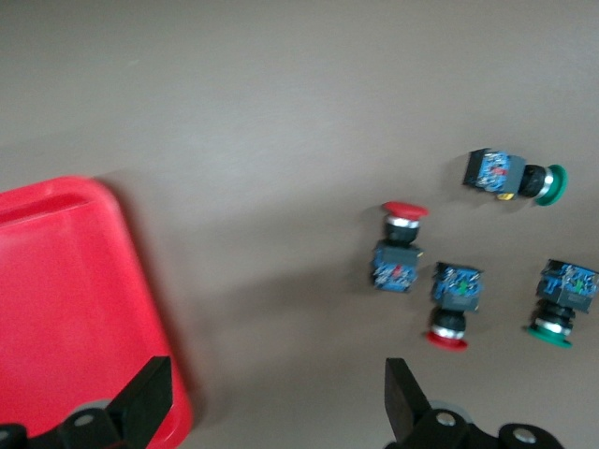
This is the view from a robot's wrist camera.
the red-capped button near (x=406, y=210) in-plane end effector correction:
Right: 100 mm, then up: 64 mm.
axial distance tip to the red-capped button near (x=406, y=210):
154 mm.
